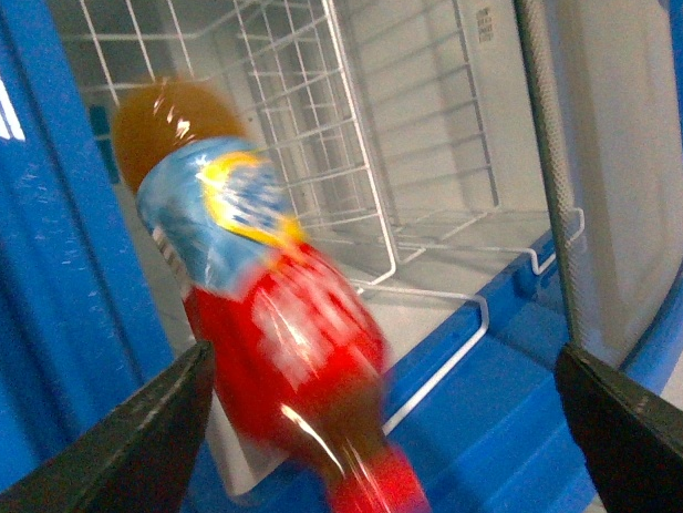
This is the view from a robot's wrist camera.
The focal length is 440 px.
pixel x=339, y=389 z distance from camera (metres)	0.15
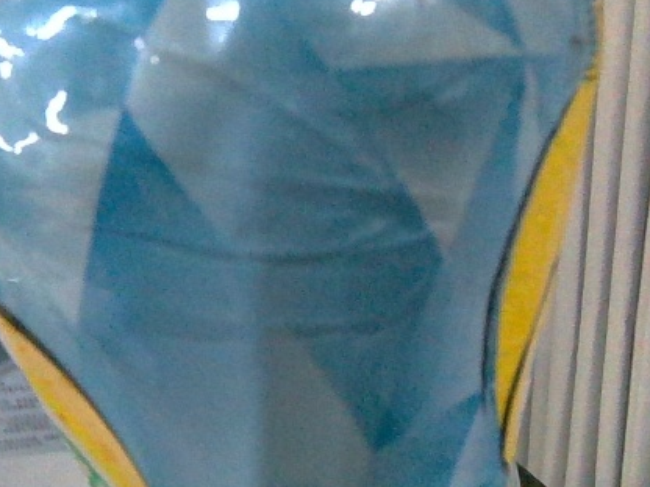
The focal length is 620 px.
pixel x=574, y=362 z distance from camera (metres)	0.54
